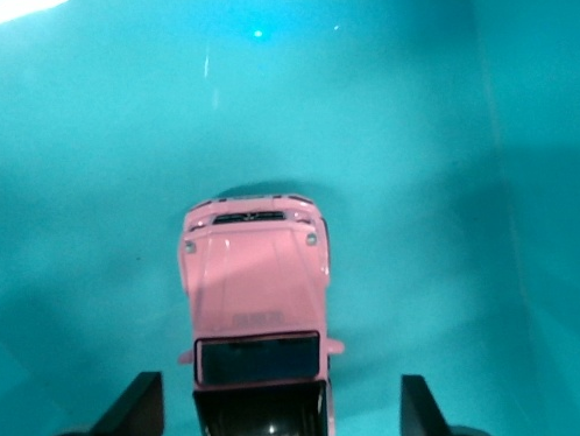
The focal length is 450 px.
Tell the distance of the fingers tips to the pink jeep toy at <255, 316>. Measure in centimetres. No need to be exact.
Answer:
The fingertips are 3 centimetres from the pink jeep toy at <255, 316>.
